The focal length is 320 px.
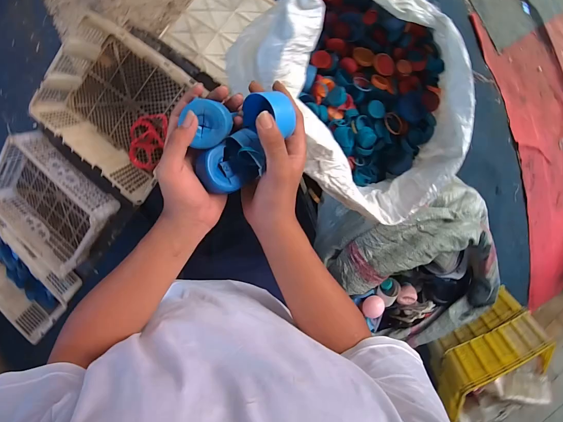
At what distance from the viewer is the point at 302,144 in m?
0.358

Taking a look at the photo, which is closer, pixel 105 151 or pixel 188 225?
pixel 188 225

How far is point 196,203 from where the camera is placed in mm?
321

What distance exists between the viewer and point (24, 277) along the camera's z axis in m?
0.930

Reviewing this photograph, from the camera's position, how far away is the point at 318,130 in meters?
0.424

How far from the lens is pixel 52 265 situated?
800 millimetres

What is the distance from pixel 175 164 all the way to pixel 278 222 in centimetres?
12.7

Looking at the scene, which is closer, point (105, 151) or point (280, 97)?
point (280, 97)

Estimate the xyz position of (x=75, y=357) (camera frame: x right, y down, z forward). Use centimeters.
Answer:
(-24.1, 18.3, 29.4)

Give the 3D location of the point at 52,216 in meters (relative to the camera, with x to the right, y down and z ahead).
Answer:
(-0.780, 0.021, 0.880)

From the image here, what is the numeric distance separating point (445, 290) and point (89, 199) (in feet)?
3.519

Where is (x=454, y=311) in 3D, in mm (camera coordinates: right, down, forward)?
(533, 290, 809)

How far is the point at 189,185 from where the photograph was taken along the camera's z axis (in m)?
0.309

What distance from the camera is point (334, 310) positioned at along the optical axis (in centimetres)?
39.3

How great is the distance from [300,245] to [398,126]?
1.045ft

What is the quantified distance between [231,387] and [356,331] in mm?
218

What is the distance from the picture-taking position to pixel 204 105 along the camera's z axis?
0.309 m

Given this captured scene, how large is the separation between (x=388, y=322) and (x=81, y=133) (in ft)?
3.582

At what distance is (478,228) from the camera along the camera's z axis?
0.656 m

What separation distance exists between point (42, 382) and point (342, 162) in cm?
46.2
